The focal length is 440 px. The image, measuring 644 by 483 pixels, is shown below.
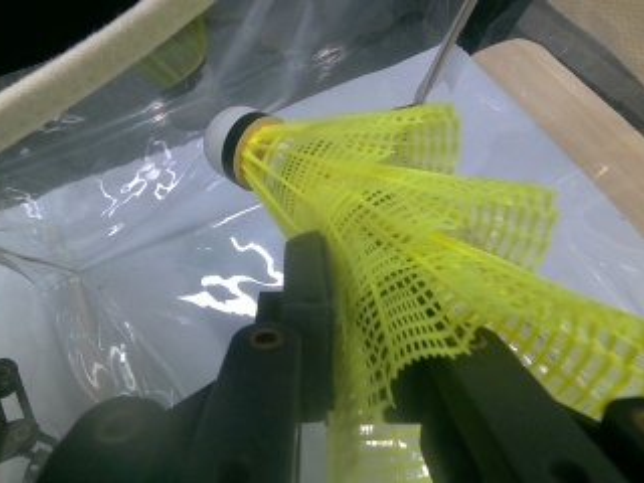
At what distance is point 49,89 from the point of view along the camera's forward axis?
8.1cm

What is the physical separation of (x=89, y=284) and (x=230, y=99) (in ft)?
0.560

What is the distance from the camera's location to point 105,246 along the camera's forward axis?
0.876ft

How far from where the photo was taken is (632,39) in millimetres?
157

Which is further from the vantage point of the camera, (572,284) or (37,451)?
(572,284)

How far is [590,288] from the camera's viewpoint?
0.938 ft

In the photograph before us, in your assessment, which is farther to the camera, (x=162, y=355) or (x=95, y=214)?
(x=95, y=214)

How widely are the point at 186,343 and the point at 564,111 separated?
0.357 metres

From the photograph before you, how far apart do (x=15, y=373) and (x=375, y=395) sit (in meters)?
0.142

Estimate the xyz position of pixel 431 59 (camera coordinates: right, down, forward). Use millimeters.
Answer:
(92, -154, 372)

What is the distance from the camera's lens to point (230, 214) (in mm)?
287

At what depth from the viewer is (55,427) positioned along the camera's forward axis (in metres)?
0.220

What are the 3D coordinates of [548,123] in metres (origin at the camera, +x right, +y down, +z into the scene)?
(0.188, -0.098, 0.372)

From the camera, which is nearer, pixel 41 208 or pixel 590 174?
pixel 41 208

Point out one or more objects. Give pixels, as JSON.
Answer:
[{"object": "yellow shuttlecock", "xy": [397, 232]}]

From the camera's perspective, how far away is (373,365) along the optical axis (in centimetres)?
7.7

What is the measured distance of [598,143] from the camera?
36.8 cm

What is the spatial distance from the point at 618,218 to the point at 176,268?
0.989ft
